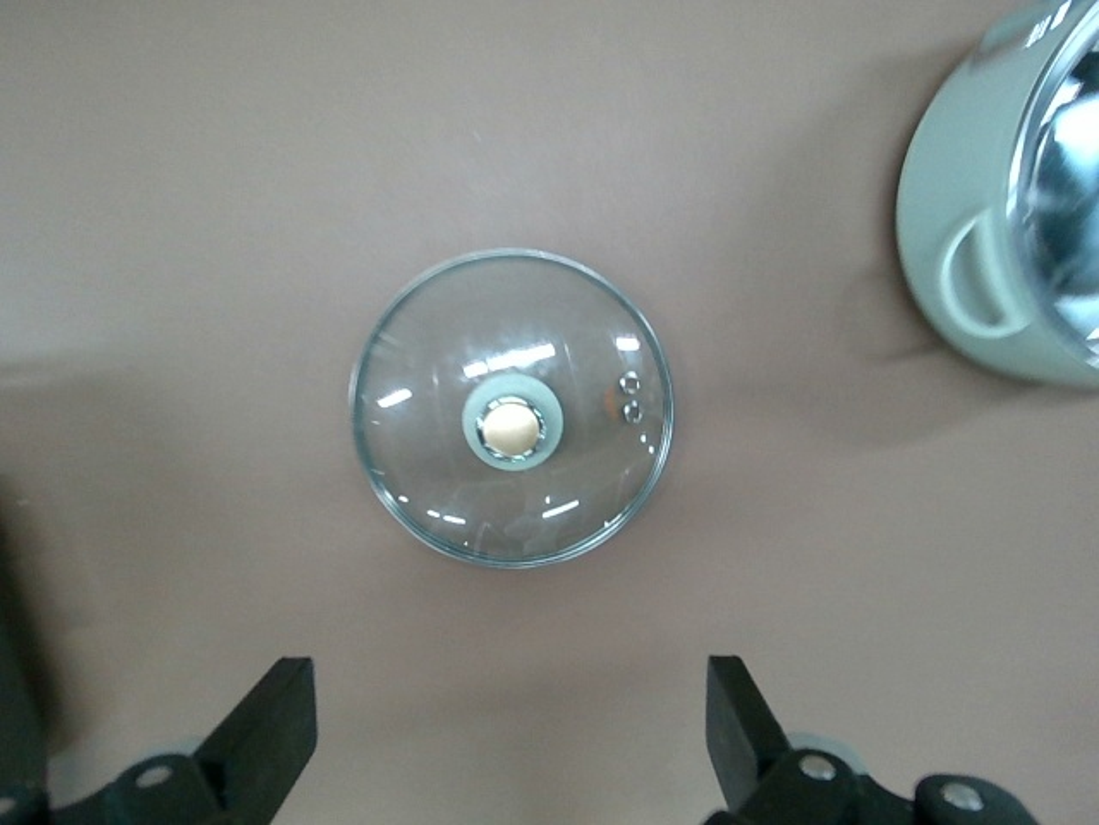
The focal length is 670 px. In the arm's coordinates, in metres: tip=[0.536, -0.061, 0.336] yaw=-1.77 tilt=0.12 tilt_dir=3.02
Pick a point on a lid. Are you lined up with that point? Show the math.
Lid: pixel (510, 428)
Going straight down, the gripper lands at: (535, 418)
Gap right in the image ≈ -0.016 m
Gap up in the image ≈ -0.005 m
Image right, in the arm's axes = (cos(yaw), sin(yaw)) = (cos(-1.77), sin(-1.77)) = (-0.198, -0.980)
Image up, in the arm's axes = (-sin(yaw), cos(yaw)) = (0.980, -0.198)
Move = gap right · image right + gap up · image up = -0.016 · (-0.198, -0.980) + (-0.005) · (0.980, -0.198) = (-0.002, 0.017) m
Target = tip + move = (0.536, -0.061) + (-0.002, 0.017) = (0.534, -0.044) m
Length of the move = √((-0.002)² + 0.017²) = 0.017 m
Lined up (within 0.02 m)? 0.017 < 0.02, so yes
